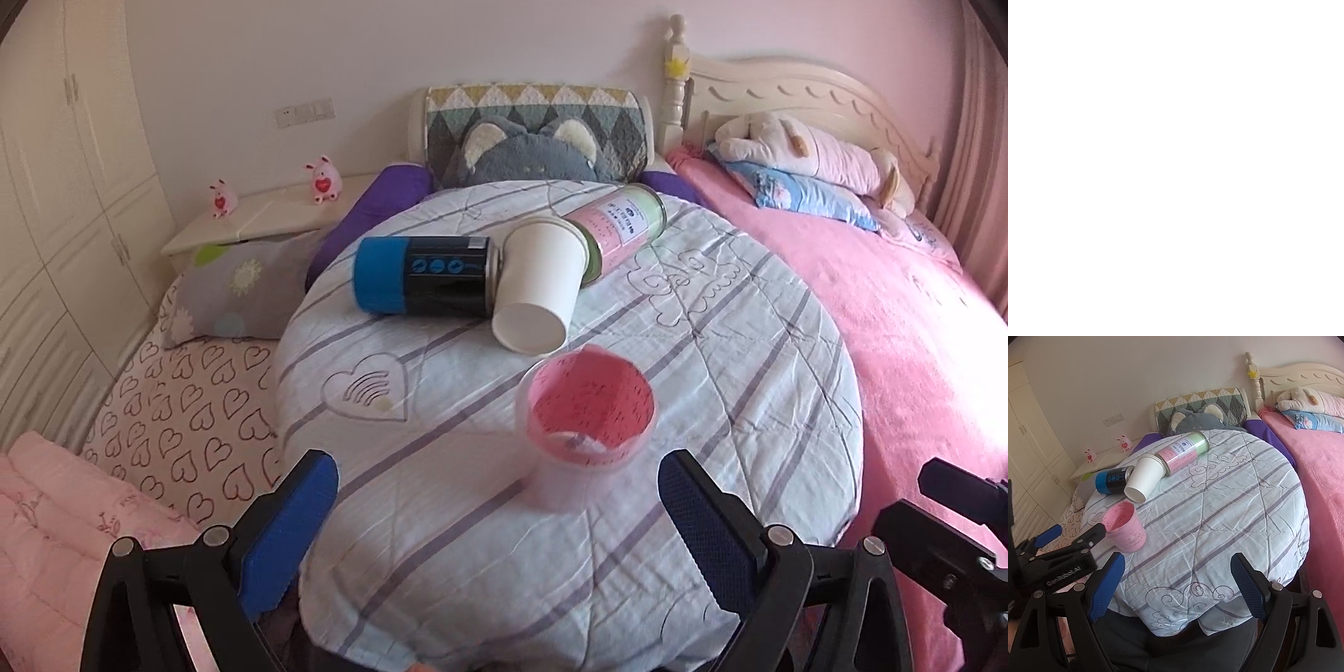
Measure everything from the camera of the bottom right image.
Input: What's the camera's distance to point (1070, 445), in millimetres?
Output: 1642
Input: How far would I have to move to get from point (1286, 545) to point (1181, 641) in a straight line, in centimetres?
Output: 33.9
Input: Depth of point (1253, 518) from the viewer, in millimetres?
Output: 231
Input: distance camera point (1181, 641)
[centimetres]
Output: 29.1
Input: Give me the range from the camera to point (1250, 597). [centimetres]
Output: 7.3
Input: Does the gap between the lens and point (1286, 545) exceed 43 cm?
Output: No.
